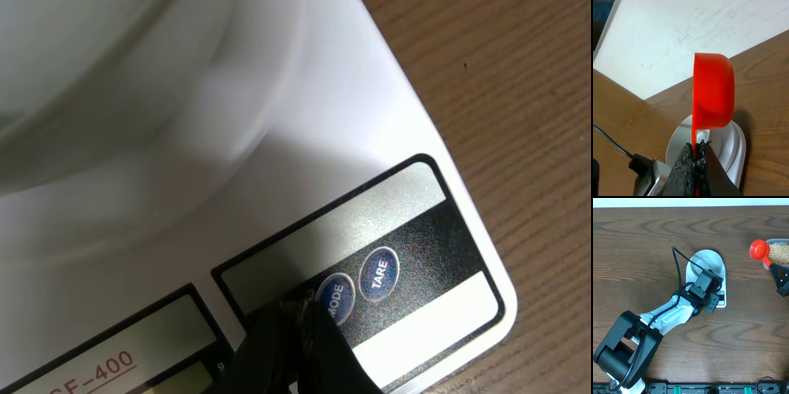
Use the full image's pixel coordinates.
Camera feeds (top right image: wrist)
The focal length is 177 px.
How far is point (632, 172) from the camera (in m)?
0.64
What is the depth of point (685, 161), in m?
0.08
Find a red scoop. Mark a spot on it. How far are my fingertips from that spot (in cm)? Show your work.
Where the fingertips would meet: at (691, 162), depth ≈ 9.5 cm
Red scoop: at (713, 90), depth ≈ 9.4 cm
Forward = object depth − fingertip depth = 9.4 − 9.5 = -0.1 cm
Right of the fingertips ≈ 1.2 cm
Down from the fingertips ≈ -3.9 cm
Total distance = √(forward² + right² + down²) = √((-0.1)² + 1.2² + (-3.9)²) = 4.1 cm
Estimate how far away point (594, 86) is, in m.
0.97
